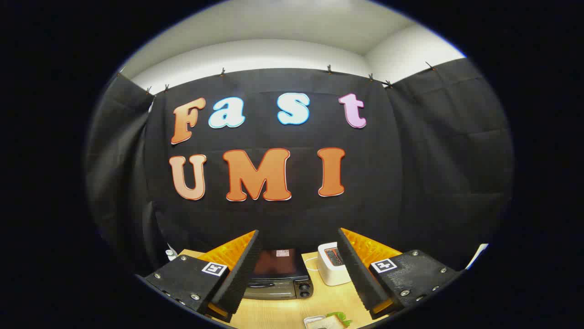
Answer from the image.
For the smaller white toaster at (332, 264) and the spot at pixel (360, 142), which is farther from the camera?
1) the smaller white toaster at (332, 264)
2) the spot at pixel (360, 142)
Answer: 2)
Guess how far the dark toaster oven at (278, 274) is from the lens.
1) 33.0 cm
2) 72.0 cm
Answer: 1)
What's the depth of the spot at pixel (279, 76) in this frame?
1) 81.5 cm
2) 139.7 cm
3) 239.5 cm
Answer: 1)
Distance of the smaller white toaster at (332, 264) relative to the spot at pixel (227, 218)?
1) 22.3 cm
2) 36.1 cm
3) 58.3 cm
4) 94.2 cm
Answer: 3)
Tell me the distance from the viewpoint to the spot at pixel (206, 245).
1) 132.5 cm
2) 68.4 cm
3) 35.3 cm
4) 256.7 cm
Answer: 2)
What's the distance to the spot at pixel (346, 155) from the camera position?
1) 144.6 cm
2) 26.9 cm
3) 82.6 cm
4) 47.1 cm
Answer: 3)
Between the spot at pixel (192, 84) and the dark toaster oven at (278, 274), how far is it?
1) 135.9 cm
2) 234.2 cm
Answer: 1)
